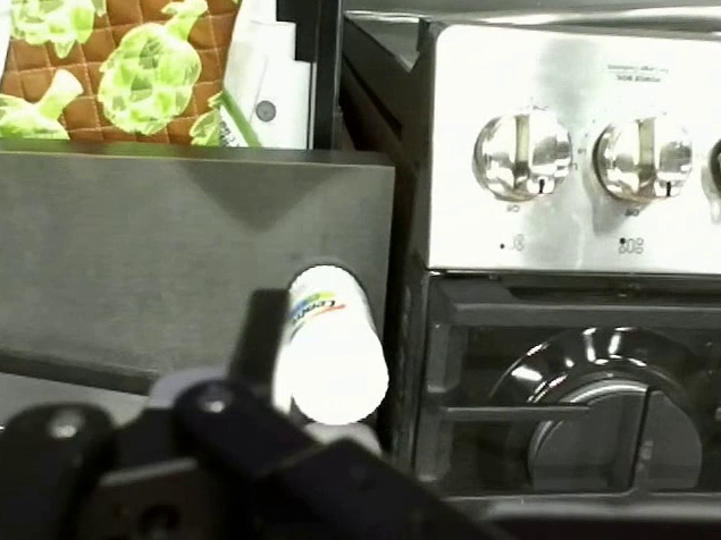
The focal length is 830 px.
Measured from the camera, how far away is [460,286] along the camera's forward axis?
17.86 inches

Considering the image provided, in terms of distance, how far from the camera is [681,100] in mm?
455

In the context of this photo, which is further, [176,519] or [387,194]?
[387,194]

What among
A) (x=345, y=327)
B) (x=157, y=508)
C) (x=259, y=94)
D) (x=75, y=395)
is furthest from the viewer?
(x=259, y=94)

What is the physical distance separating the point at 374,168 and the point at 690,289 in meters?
0.196

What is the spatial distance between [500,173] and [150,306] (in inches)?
9.19

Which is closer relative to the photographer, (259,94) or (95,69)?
(95,69)

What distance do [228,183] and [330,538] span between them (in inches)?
16.84

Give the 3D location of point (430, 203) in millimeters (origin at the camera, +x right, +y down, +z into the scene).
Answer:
(38, -36, 451)

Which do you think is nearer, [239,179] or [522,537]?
[522,537]

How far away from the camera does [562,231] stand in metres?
0.457

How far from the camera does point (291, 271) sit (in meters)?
0.525

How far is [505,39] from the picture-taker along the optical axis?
0.442 metres

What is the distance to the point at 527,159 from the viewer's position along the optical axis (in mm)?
435

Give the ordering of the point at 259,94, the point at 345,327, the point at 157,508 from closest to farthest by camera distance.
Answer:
the point at 157,508
the point at 345,327
the point at 259,94

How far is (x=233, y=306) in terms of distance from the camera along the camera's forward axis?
52.9cm

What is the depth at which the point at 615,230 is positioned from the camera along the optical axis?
18.09 inches

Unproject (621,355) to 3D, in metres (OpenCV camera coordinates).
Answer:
(0.156, 0.051, 0.497)

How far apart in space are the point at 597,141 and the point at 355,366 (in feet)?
0.591

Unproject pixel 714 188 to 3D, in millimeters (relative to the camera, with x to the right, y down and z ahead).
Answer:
(198, -46, 463)

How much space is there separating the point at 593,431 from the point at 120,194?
1.034 feet

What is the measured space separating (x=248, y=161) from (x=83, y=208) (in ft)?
0.332

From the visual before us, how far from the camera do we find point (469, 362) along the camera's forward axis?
47.7 centimetres
